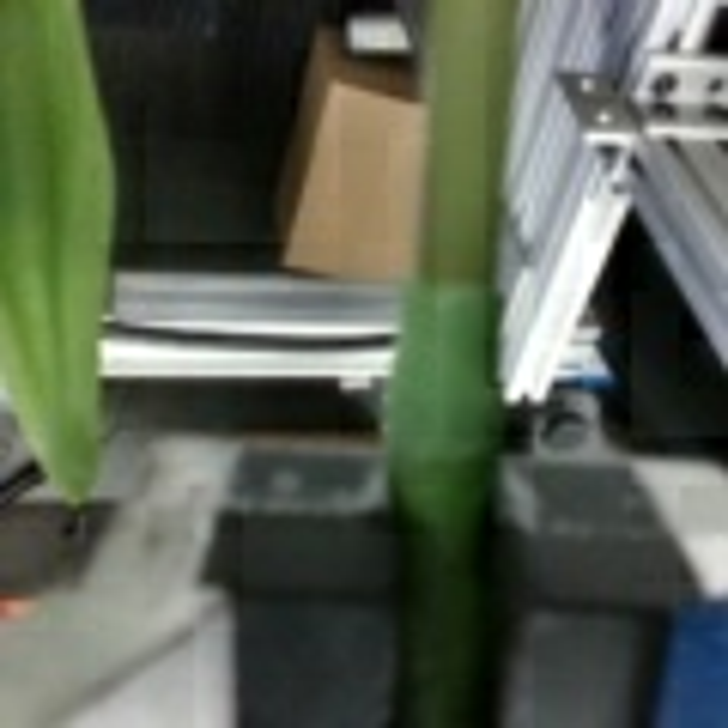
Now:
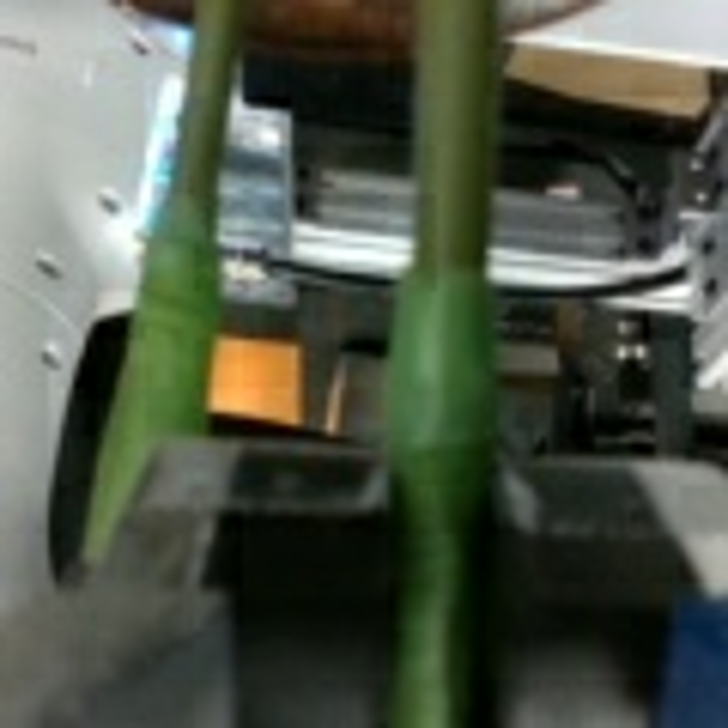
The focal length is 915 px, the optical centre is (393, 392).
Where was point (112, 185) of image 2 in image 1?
out of view
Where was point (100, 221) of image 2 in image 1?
out of view
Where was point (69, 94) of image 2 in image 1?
out of view
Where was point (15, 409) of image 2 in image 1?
out of view
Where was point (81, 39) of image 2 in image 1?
out of view
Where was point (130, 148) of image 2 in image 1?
out of view
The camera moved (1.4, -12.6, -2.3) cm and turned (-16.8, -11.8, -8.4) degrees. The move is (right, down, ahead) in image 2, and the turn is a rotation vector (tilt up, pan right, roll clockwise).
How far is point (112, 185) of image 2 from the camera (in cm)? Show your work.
Match in image 1: out of view, so can't triangulate
Depth by eye ≈ 40.5 cm
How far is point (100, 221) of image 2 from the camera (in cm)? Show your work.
Match in image 1: out of view, so can't triangulate
Depth by eye ≈ 40.0 cm
